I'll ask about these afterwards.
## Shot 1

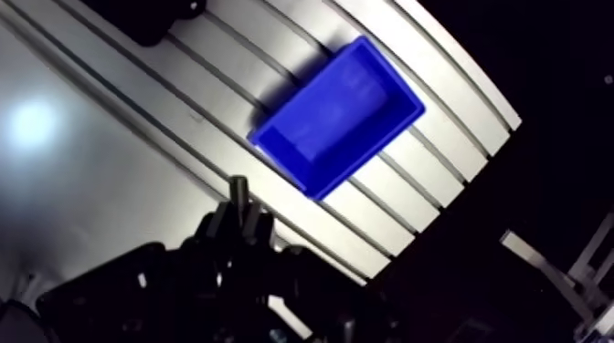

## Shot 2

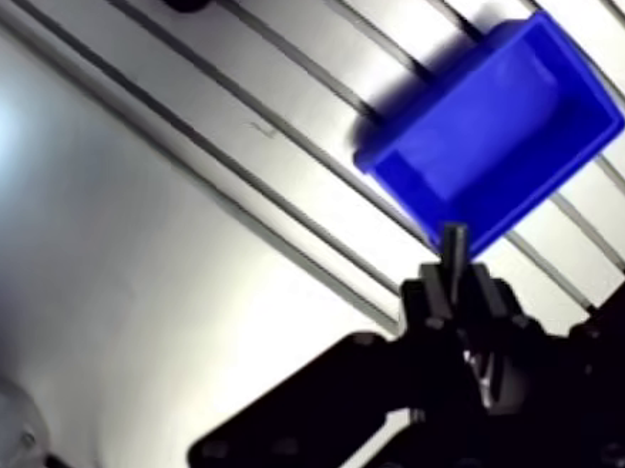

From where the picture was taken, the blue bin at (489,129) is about sixteen inches away.
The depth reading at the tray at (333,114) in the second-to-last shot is sixteen inches.
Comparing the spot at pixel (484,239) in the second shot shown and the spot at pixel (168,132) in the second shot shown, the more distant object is the spot at pixel (168,132) in the second shot shown.
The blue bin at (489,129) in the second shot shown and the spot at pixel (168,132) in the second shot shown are ten inches apart.
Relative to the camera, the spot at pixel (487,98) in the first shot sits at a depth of sixteen inches.
